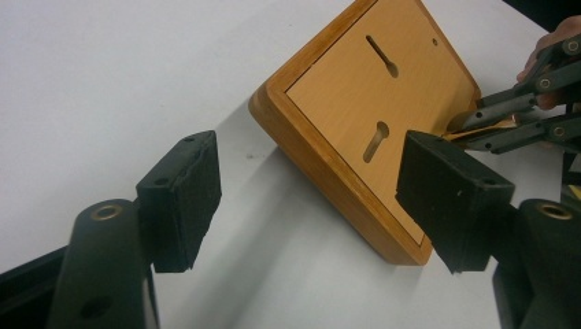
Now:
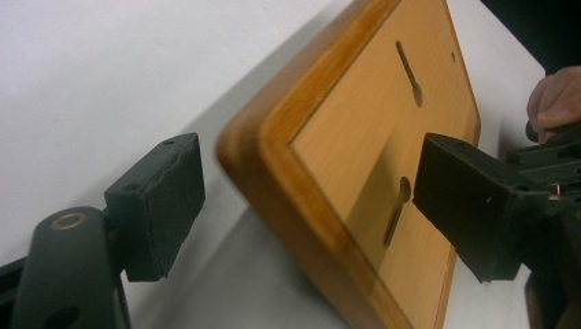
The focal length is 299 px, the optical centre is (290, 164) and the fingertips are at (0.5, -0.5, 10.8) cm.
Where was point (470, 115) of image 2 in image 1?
[463, 84]
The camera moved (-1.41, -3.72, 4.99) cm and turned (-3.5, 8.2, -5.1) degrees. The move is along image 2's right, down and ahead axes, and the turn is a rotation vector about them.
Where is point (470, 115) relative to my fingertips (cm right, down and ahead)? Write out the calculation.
Same point in image 1: (463, 84)
Lens distortion: small
With the camera's turn undone = (463, 84) rotated by (3.5, -8.2, 5.1) degrees = (419, 84)
Parallax in x = 419 - 470 = -51 px
Pixels from centre = 419 - 290 = 129 px
Depth = (focal length × move right - pixels from centre × move ahead) / parallax = (299 × (-1.41) - 129 × 4.99) / (-51) = (-421.59 - 643.71) / (-51) = -1065.3 / (-51) = 20.9 cm
Right of the camera ≈ 12.7 cm
Down from the camera ≈ -3.5 cm
Offset = (right, down, depth) - fingertips = (12.7, -3.5, 20.9) - (0.5, -0.5, 10.8) = (12.2, -3.0, 10.1) cm
Between the fingers? no
